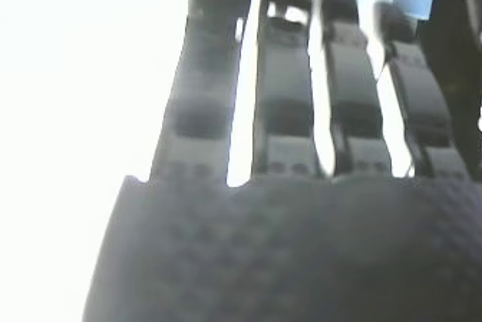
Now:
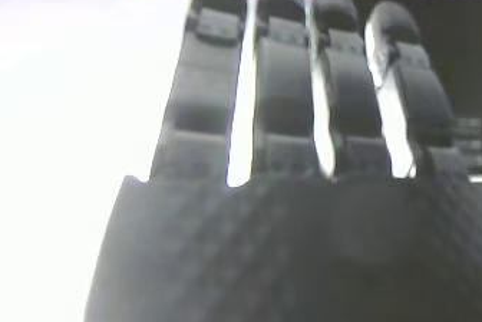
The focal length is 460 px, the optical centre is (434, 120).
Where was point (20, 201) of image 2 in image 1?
[117, 126]
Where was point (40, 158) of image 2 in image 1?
[139, 87]
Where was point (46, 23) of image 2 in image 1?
out of view
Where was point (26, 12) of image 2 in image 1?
out of view
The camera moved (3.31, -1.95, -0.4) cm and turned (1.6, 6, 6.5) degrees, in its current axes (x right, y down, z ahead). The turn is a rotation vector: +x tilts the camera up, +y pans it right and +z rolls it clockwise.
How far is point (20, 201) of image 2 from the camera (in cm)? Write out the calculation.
Match in image 1: (117, 126)
Lens distortion: too large to triangulate
Depth by eye ≈ 37.5 cm
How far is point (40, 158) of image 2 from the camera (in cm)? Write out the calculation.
Match in image 1: (139, 87)
Lens distortion: too large to triangulate
Depth by eye ≈ 38.3 cm
